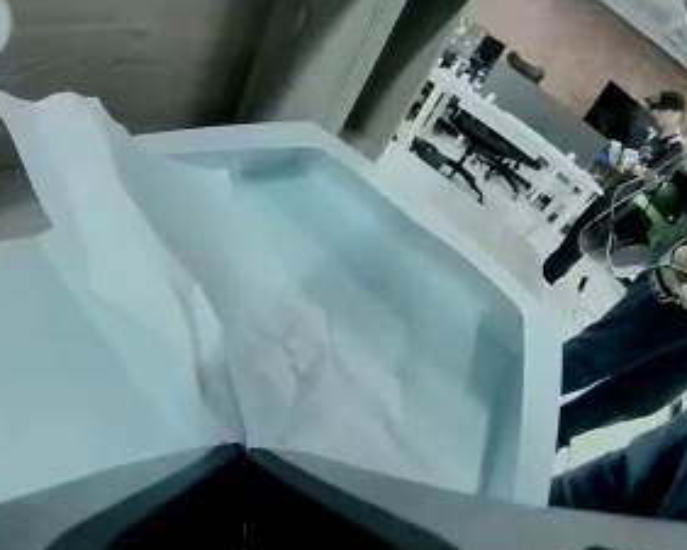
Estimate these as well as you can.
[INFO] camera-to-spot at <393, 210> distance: 0.33m
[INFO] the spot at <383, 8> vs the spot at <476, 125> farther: The spot at <476, 125>
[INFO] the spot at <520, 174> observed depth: 3.95m
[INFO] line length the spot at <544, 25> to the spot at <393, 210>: 5.18m
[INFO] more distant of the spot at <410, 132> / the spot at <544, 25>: The spot at <544, 25>
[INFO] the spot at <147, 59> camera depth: 0.26m
